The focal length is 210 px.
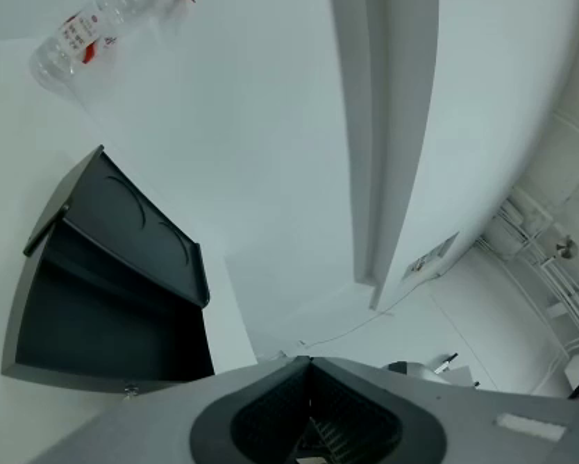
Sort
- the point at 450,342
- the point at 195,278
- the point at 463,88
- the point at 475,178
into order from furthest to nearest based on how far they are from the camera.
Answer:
the point at 450,342, the point at 475,178, the point at 463,88, the point at 195,278

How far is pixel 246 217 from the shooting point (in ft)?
2.237

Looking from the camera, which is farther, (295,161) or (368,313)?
(368,313)

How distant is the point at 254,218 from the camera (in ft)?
2.301

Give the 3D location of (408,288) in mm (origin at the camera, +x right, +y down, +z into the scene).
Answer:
(1219, 556, 1890)

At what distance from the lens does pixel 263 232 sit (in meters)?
0.762

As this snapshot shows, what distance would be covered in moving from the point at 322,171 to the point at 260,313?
0.936 meters

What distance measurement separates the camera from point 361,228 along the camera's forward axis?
1016 millimetres

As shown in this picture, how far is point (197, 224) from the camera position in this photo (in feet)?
2.030

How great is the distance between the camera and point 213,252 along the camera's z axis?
0.686m

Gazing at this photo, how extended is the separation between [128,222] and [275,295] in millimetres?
996

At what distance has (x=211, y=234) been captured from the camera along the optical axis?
66.7cm

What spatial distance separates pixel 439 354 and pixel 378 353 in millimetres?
694

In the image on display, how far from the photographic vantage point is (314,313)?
5.415 ft

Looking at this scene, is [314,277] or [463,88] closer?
[463,88]

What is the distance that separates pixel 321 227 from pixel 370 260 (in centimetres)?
65.8

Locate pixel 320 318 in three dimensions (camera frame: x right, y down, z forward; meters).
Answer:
(0.279, 0.802, 1.814)
